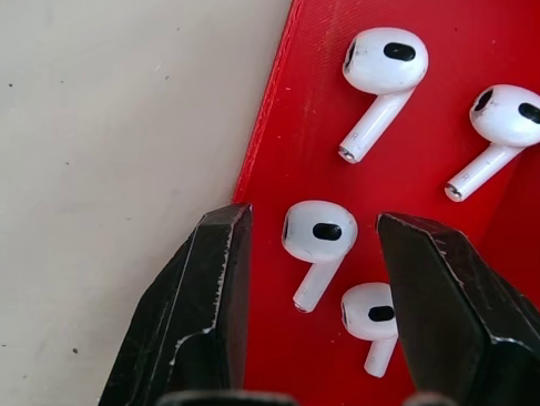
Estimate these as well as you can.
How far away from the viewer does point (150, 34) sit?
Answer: About 9.6 centimetres.
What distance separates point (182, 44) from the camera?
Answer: The depth is 9.8 centimetres.
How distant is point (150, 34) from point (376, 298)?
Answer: Looks like 8.2 centimetres.
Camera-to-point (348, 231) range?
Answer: Approximately 10.1 centimetres.
